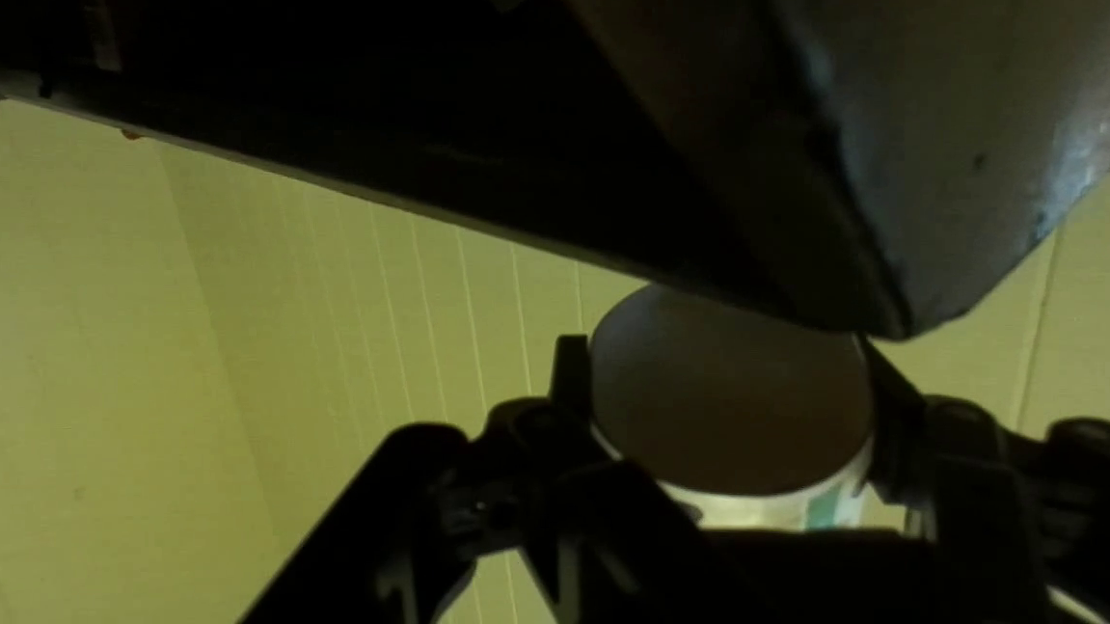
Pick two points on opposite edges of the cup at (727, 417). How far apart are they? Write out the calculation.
True size: about 5.4 cm
Edge pixels: (591, 383), (869, 454)
Apparent size = sqrt((869 - 591)^2 + (454 - 383)^2) = 287 px
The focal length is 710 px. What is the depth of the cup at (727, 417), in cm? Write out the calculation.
Distance from the camera = focal length * true size / apparent size = 710 * 5.4 / 287 = 13.4 cm
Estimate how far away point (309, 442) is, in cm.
120.6
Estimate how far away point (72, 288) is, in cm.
118.6
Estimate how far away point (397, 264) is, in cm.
80.2
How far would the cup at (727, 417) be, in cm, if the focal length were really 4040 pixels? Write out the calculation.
Distance from the camera = focal length * true size / apparent size = 4040 * 5.4 / 287 = 76.0 cm
